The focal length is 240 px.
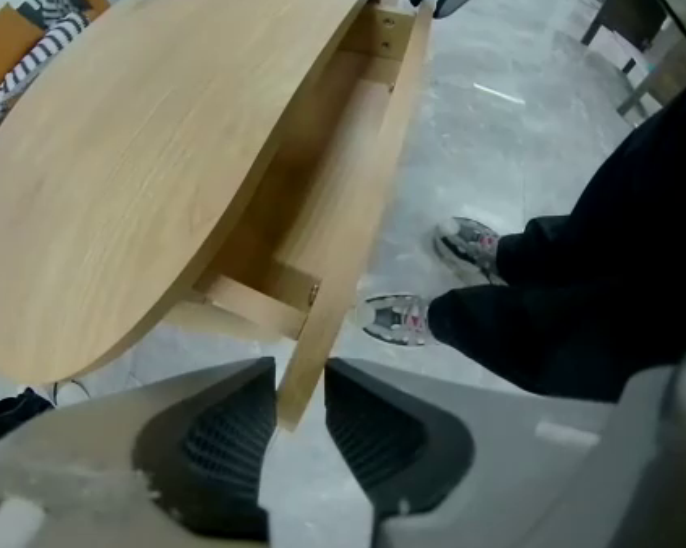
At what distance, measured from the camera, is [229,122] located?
10.1 cm

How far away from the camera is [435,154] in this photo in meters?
0.615

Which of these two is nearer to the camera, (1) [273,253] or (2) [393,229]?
(1) [273,253]

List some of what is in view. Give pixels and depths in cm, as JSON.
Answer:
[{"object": "oval wooden desk", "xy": [141, 171], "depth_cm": 9.3}]

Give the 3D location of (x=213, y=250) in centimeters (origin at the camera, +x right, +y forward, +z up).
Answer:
(-5.7, 9.8, 0.9)

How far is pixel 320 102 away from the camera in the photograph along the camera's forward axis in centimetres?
22.2

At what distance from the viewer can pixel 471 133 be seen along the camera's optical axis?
0.641 m

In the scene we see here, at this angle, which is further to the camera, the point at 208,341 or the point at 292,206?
the point at 208,341

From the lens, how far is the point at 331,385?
110 mm

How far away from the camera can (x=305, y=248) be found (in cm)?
19.4

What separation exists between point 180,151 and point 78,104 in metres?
0.164

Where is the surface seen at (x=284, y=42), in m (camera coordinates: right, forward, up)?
(-0.032, 0.115, 0.151)

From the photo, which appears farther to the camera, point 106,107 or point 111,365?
point 111,365

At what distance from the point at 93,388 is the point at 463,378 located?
916mm

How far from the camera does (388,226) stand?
1.861 ft

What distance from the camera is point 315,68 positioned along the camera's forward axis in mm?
116

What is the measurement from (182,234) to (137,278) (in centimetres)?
3.0

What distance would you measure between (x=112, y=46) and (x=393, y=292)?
0.617 m
